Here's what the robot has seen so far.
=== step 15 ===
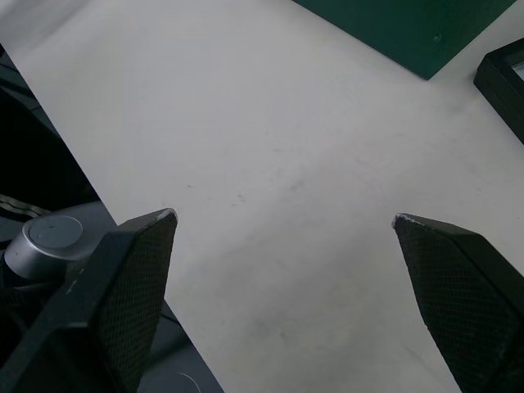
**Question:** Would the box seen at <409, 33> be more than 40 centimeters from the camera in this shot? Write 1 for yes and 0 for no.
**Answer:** 0

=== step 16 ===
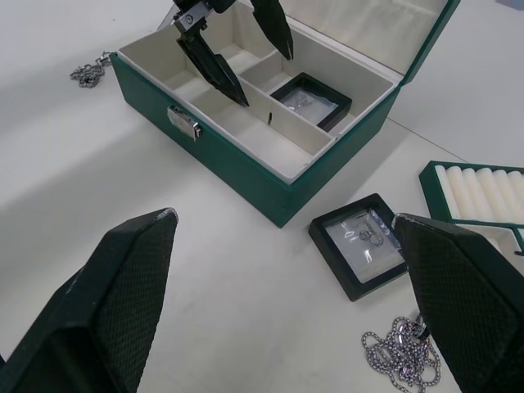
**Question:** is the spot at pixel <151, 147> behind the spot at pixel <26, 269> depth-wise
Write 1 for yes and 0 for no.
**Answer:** 1

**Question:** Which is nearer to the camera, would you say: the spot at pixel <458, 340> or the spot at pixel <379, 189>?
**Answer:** The spot at pixel <458, 340>

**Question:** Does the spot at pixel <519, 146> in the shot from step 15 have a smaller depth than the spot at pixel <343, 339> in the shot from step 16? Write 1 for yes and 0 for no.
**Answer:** 1

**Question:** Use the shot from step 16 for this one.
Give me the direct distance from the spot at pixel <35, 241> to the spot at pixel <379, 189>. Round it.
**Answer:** Around 30 centimeters

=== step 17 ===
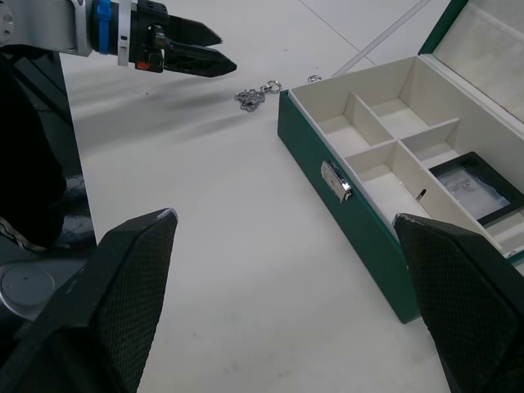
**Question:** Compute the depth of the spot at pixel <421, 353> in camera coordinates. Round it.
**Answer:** Around 23 centimeters

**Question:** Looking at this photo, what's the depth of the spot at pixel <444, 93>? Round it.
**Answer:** Around 32 centimeters

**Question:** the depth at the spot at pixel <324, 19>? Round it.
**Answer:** Around 50 centimeters

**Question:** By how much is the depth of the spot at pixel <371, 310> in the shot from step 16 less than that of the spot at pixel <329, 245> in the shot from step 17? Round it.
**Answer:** 4 centimeters

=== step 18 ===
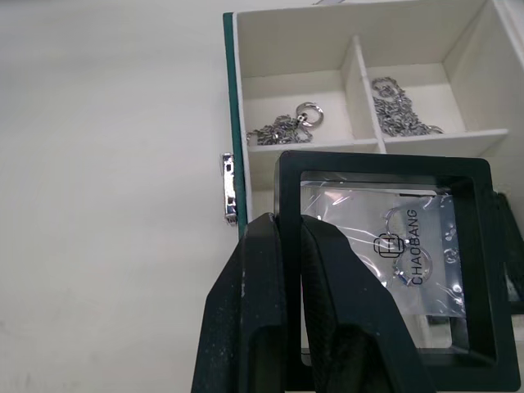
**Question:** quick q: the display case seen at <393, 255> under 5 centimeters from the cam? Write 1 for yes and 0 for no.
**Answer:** 0

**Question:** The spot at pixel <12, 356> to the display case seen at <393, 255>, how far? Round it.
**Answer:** Around 21 centimeters

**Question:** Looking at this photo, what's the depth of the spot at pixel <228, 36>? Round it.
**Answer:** Around 18 centimeters

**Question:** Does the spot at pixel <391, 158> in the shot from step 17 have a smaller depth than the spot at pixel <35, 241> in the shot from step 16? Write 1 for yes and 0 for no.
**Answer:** 0

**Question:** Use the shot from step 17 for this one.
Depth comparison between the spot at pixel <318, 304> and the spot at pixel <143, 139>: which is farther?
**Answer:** The spot at pixel <143, 139>

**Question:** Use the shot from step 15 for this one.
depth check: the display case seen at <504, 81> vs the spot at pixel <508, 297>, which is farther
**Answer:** The display case seen at <504, 81>

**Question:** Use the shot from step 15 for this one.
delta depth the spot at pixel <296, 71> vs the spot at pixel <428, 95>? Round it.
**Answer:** Around 3 centimeters

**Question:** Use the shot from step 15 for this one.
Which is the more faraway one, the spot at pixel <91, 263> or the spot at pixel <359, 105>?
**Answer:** The spot at pixel <359, 105>

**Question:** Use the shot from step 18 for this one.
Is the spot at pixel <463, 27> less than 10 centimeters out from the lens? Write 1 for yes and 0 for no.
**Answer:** 0

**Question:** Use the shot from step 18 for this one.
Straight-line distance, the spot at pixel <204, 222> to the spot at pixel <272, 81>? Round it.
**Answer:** Around 11 centimeters

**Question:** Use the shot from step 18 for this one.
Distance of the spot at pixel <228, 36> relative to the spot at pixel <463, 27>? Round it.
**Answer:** Around 16 centimeters

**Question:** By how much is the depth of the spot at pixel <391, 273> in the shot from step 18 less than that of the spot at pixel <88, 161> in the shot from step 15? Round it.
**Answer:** 14 centimeters

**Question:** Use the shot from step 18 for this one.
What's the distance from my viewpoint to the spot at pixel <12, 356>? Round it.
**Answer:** Around 18 centimeters

